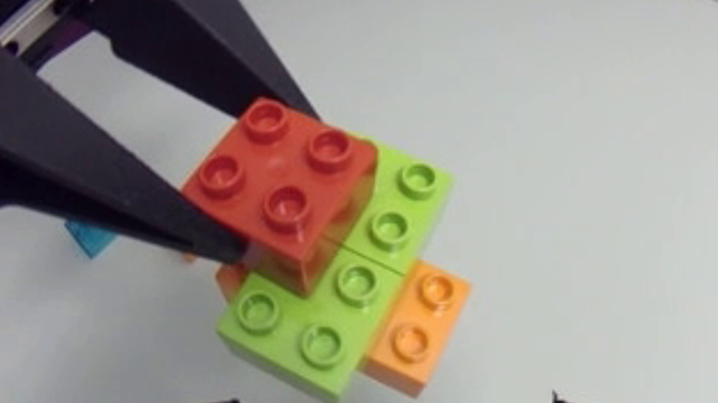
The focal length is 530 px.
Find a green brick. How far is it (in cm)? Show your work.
Position in the image: (302, 337)
Edge pixels: (274, 371), (340, 249)
Span in pixels = √((340 − 274)² + (371 − 249)²) = 139 px
Physical span ≈ 3.0 cm
Distance = focal length × physical span ÷ span in pixels = 530 × 3.0 ÷ 139 = 11.4 cm
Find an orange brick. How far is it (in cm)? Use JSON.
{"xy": [401, 360], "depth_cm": 11.7}
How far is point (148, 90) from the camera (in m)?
0.426
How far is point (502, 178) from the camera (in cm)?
32.7
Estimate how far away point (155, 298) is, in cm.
29.7
